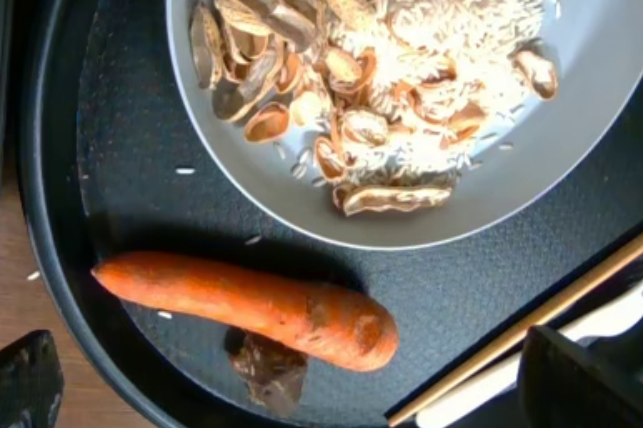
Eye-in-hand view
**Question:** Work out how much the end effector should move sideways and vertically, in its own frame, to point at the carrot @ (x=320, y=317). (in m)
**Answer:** 0.011 m right, then 0.079 m down

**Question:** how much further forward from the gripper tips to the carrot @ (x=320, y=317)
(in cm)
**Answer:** about 9.9 cm

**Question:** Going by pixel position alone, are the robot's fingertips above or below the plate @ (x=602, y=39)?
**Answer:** below

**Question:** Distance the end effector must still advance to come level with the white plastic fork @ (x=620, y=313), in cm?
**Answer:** about 15.5 cm

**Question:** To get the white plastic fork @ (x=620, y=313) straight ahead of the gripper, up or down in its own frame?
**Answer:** down

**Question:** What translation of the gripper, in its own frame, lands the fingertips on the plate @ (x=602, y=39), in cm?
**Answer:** 12.4 cm right, then 2.3 cm up, then 14.5 cm forward

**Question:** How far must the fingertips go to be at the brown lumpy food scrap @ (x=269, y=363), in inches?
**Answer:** about 5.8 in

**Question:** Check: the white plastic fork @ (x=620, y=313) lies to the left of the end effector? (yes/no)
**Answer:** no

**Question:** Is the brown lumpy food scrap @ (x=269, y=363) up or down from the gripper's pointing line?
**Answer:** down

